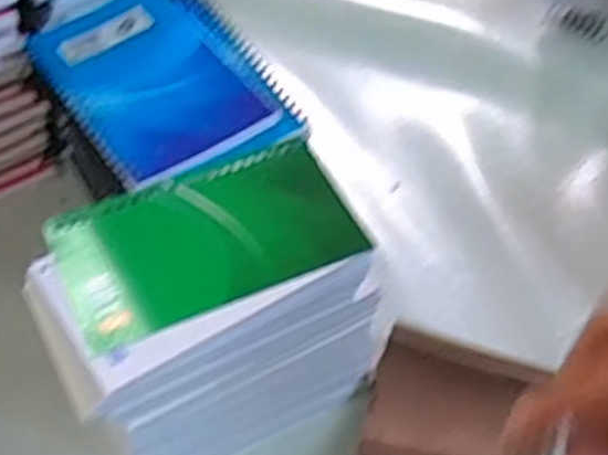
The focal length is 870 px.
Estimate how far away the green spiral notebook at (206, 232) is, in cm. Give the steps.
Edges: (68, 291), (333, 186)
Actual size ≈ 12.7 cm
Size in pixels = √((333 − 68)² + (291 − 186)²) = 285 px
Depth = focal length × actual size ÷ size in pixels = 870 × 12.7 ÷ 285 = 38.8 cm
